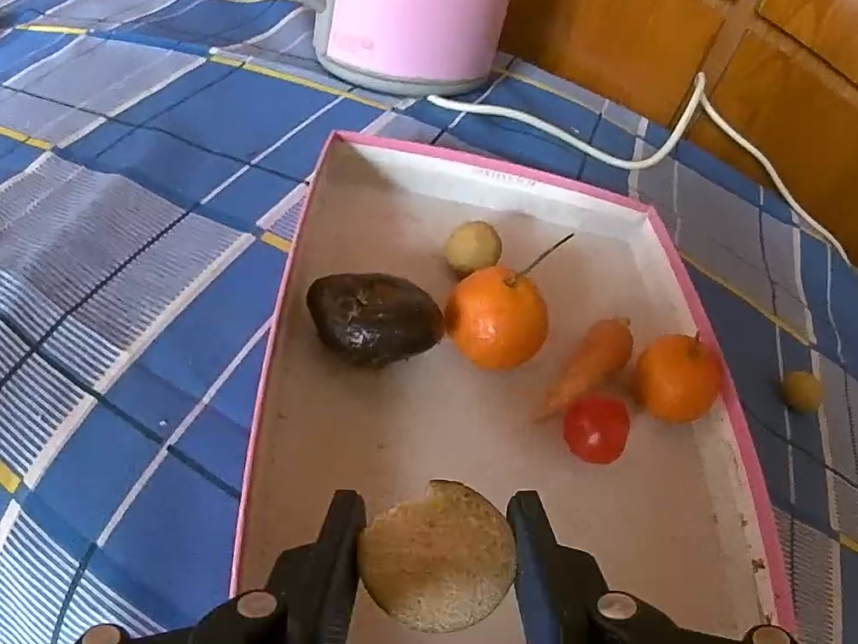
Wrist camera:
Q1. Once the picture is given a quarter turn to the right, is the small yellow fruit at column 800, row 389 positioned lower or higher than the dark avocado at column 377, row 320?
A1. lower

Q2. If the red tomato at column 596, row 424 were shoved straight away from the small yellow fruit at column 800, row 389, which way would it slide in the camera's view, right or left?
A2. left

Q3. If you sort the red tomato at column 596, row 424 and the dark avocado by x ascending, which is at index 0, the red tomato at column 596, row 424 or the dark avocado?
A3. the dark avocado

